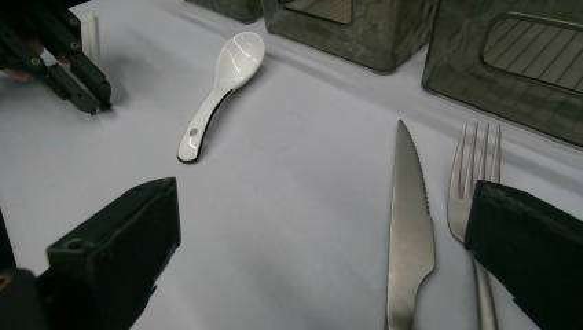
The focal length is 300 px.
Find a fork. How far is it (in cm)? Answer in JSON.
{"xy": [459, 197], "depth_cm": 15.5}
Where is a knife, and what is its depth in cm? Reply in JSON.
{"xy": [411, 244], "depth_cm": 14.3}
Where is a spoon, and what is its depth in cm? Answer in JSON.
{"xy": [241, 54], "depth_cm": 25.5}
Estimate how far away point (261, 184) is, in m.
0.182
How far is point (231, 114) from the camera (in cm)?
23.0
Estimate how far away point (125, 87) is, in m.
0.283
